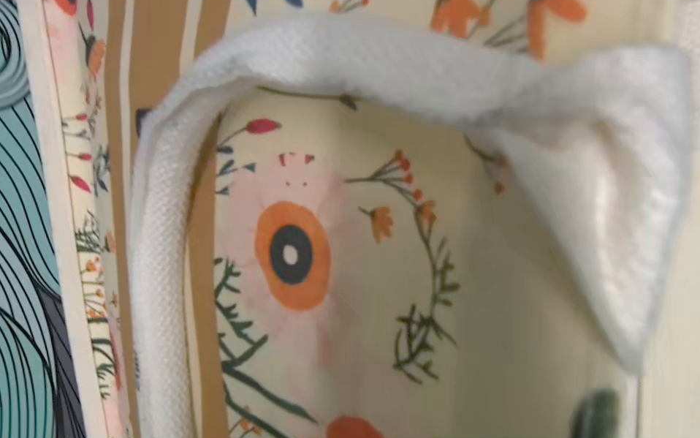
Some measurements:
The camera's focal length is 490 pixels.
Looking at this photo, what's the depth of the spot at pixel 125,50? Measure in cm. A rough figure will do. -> The camera is 17 centimeters from the spot at pixel 125,50.
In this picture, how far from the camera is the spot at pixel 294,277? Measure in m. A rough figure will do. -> 0.10 meters.
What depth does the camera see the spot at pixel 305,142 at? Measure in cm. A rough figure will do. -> It's 10 centimeters away.
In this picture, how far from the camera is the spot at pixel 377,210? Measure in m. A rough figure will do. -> I'd estimate 0.09 meters.
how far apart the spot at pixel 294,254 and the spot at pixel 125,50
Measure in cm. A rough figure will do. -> approx 11 centimeters
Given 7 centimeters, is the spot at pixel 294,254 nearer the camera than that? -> no
